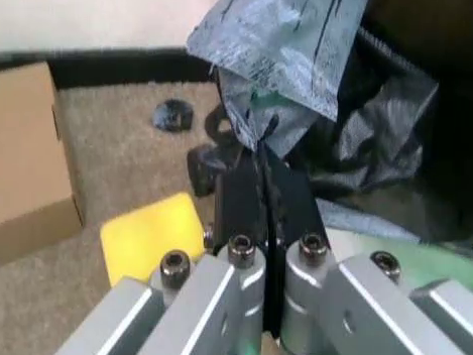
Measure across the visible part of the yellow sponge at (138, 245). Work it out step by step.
Actual span ≈ 11.3 cm
Edges: (104, 258), (200, 222)
Span in the image = √((200 − 104)² + (258 − 222)²) = 103 px
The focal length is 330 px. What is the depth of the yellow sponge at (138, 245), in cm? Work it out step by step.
Depth = focal length × actual span / span in the image = 330 × 11.3 / 103 = 36.2 cm
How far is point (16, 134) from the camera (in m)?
0.38
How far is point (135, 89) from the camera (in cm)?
52.2
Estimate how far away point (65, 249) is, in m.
0.38
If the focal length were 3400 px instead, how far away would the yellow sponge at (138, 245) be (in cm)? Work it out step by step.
Depth = focal length × actual span / span in the image = 3400 × 11.3 / 103 = 373.0 cm
